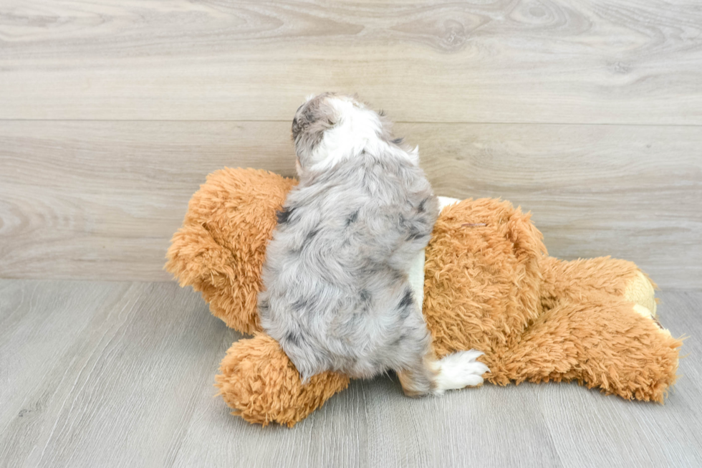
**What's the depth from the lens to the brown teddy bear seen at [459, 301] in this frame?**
About 58 centimetres from the camera.

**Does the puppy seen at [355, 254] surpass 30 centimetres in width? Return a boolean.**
false

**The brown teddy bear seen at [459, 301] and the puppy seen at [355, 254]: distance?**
My estimate is 11 centimetres.

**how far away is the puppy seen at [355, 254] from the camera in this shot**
Roughly 53 centimetres from the viewpoint.

